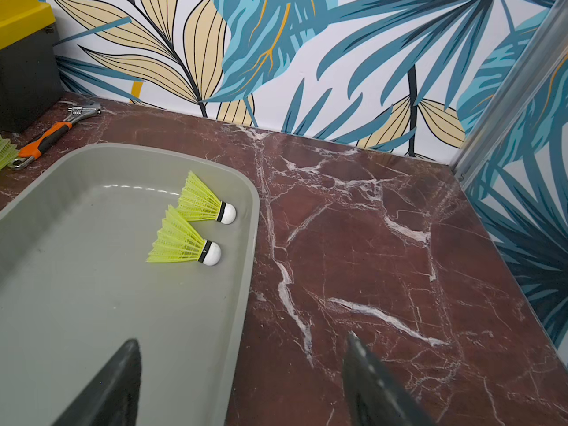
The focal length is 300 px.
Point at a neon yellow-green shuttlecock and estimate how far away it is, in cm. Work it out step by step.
Position in the image: (179, 245)
Edges: (157, 232), (220, 258)
Span in pixels = √((220 − 157)² + (258 − 232)²) = 68 px
Physical span ≈ 8.4 cm
Depth = focal length × physical span ÷ span in pixels = 300 × 8.4 ÷ 68 = 37.1 cm
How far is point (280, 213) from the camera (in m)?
0.435
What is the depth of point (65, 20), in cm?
56.7
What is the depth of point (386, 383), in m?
0.073
